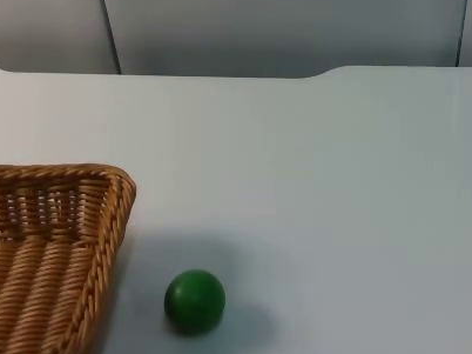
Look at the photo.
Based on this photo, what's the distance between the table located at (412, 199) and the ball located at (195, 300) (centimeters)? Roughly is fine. about 22 centimeters
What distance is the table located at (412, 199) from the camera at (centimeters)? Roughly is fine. about 62 centimeters
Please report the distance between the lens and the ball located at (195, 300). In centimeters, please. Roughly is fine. about 50 centimeters
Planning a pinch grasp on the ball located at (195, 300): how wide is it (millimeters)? about 44 millimeters
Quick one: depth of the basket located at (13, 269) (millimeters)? about 552 millimeters
